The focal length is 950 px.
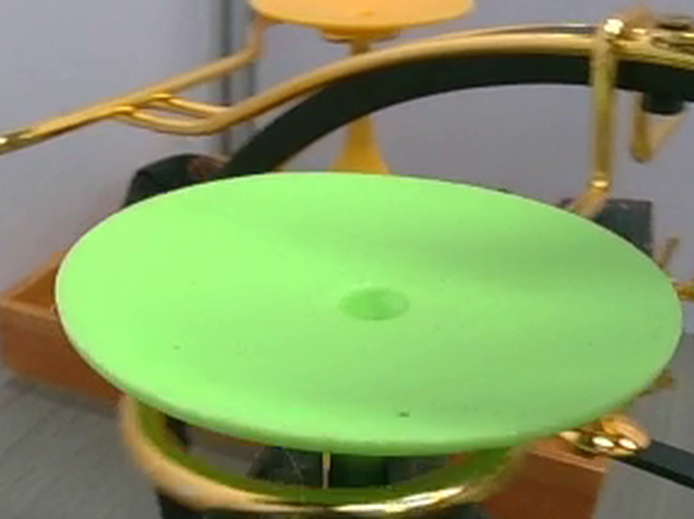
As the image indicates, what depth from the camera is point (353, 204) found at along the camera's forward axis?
139 mm

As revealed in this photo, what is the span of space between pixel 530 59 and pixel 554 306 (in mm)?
82

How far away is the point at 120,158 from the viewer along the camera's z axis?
26.23 inches

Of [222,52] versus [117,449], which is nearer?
[117,449]

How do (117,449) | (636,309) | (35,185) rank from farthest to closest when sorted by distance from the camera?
(35,185), (117,449), (636,309)

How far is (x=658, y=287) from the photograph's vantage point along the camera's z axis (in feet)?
0.383

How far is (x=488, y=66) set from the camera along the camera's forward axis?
7.43 inches

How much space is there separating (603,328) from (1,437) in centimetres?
46.0

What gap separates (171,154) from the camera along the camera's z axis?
2.394ft

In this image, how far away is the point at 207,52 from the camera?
0.747m

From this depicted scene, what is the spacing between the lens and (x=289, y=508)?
96 millimetres

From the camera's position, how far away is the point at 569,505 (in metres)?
0.457

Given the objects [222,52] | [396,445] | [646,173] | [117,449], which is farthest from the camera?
[222,52]

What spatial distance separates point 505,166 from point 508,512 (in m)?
0.325

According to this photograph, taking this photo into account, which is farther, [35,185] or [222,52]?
[222,52]

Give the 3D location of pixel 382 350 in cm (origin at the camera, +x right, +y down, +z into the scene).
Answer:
(0.4, 1.0, 10.5)

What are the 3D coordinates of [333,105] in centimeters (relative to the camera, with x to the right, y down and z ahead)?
(-0.3, -3.4, 21.4)

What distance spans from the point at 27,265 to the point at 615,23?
486mm

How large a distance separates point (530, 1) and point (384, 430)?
625 mm

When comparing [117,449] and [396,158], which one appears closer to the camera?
[117,449]

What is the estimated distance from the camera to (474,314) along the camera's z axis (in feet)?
0.370

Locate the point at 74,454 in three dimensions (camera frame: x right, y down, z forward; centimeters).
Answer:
(-14.4, 10.3, 49.7)

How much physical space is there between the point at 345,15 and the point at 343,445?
0.782 ft
